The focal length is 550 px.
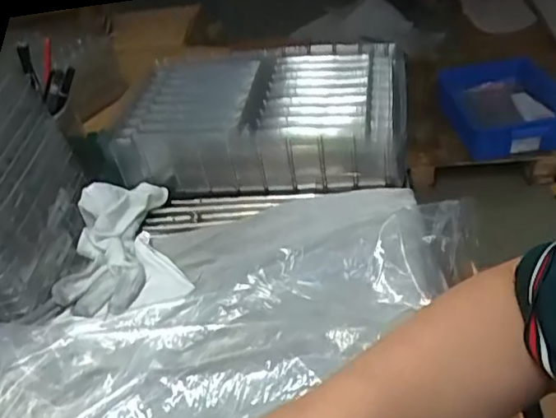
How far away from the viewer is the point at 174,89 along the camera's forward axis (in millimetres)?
593

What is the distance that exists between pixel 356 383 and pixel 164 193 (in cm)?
31.5

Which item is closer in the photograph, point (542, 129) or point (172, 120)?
point (172, 120)

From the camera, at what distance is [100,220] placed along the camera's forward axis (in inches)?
19.44

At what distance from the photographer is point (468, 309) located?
332 mm

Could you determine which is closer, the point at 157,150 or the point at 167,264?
the point at 167,264

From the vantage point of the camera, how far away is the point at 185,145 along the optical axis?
0.524 m

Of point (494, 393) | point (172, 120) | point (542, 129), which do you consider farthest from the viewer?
point (542, 129)

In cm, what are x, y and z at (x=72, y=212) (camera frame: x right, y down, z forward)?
(-18.6, 0.3, 50.1)

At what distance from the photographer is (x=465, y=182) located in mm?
1725

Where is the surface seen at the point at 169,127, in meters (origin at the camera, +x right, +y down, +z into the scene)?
(-0.105, -0.079, 0.535)

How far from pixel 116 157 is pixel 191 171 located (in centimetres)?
7.4

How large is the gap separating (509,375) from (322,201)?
0.237m

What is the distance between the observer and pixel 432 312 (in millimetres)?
329

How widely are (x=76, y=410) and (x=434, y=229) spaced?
30.0 cm

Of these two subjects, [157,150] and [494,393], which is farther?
[157,150]

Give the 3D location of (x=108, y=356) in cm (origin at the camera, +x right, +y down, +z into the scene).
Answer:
(-12.0, 10.5, 39.2)

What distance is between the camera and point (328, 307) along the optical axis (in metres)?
0.397

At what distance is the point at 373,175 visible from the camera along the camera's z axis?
1.688 ft

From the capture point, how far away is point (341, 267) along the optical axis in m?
0.441

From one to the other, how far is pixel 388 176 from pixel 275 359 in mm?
209

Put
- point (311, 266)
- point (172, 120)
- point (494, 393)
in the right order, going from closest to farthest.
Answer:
point (494, 393)
point (311, 266)
point (172, 120)

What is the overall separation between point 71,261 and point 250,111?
0.706 ft
